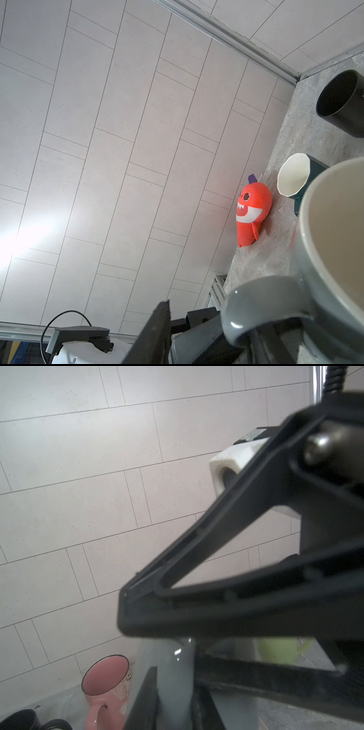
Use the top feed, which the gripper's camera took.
How far left/right must the TCP travel to sit in line with the upright black mug at <348, 104>, in centimeters? Return JSON. Positive means right.
=> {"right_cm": 23.9}
What's the remaining forward stroke to the upright black mug at <348, 104>, in centimeters? Return JSON.
=> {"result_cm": 31.7}
